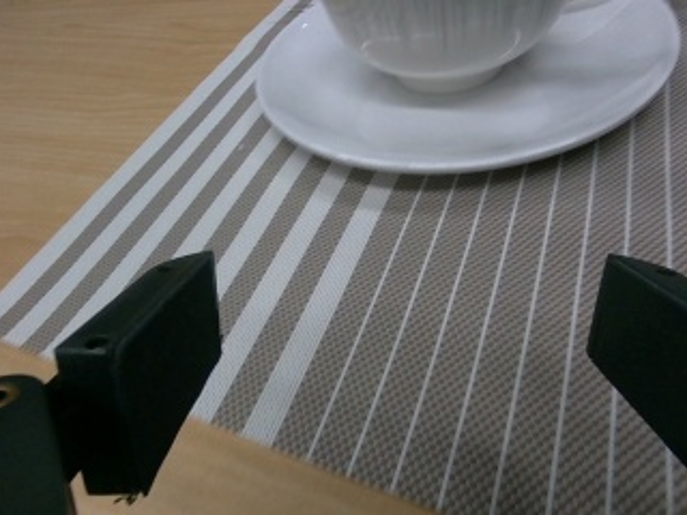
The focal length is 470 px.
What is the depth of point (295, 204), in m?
0.204
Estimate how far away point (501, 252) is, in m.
0.167
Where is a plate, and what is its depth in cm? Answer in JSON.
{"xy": [572, 91], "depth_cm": 21.3}
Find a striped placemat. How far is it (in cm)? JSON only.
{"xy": [406, 372], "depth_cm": 14.5}
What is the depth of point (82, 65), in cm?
34.6
